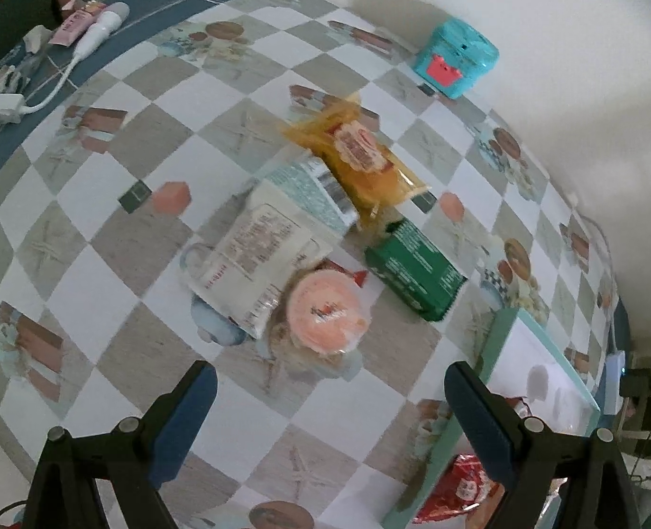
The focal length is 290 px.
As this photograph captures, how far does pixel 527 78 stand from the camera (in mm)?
262

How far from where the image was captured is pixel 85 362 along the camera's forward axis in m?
0.14

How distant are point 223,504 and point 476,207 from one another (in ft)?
1.14

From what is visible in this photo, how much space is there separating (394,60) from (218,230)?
12.22 inches

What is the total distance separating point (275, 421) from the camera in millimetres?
173

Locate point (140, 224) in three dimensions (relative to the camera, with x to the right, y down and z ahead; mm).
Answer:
(-134, -31, 179)

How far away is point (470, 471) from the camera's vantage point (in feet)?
0.52

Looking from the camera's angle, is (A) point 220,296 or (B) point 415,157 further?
(B) point 415,157

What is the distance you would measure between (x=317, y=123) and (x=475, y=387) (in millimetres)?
191

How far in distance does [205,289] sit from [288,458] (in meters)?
0.13

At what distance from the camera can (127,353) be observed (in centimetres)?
15.6

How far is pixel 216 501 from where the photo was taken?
0.14 m

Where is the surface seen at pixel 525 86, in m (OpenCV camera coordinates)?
(0.272, -0.252, 0.275)

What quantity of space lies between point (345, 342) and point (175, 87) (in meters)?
0.27

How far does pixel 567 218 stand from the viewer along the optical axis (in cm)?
32.4

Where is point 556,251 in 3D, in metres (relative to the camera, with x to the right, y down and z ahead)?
(0.309, -0.023, 0.301)

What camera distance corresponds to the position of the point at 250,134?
22.0 centimetres

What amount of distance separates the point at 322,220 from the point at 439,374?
15.4 cm

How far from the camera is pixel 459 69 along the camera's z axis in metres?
0.26

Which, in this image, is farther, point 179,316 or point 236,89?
point 236,89

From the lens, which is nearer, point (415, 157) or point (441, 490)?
point (441, 490)
